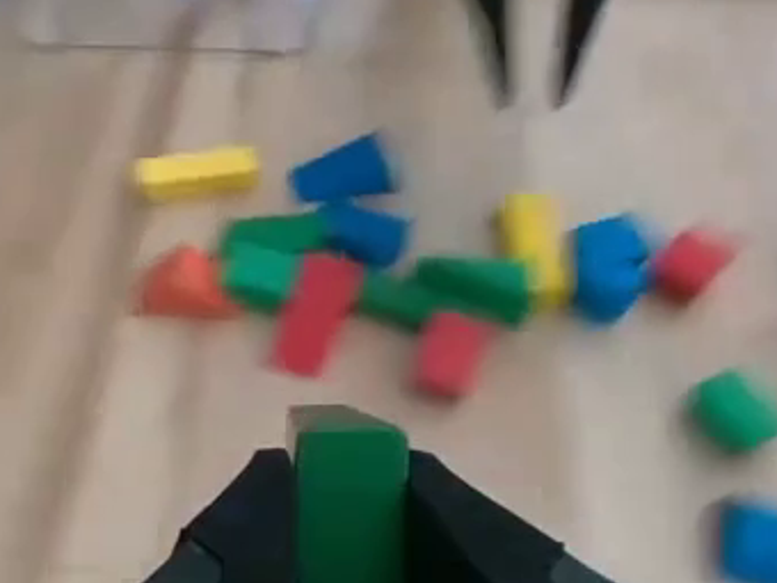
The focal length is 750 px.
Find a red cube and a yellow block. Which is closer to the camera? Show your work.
Red cube: at (455, 334), depth: about 37.1 cm
Yellow block: at (211, 170), depth: about 45.0 cm
Compare the depths: 37.1 < 45.0
Closer to the camera: red cube
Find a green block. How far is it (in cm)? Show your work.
Position in the image: (739, 414)
Edges: (711, 439), (761, 389)
Span in the image = sqrt((761 - 711)^2 + (439 - 389)^2) = 71 px
True span: about 3.4 cm
Depth = focal length * true span / span in the image = 750 * 3.4 / 71 = 35.9 cm
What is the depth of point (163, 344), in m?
0.39
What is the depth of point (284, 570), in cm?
7.1
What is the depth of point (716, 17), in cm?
58.5
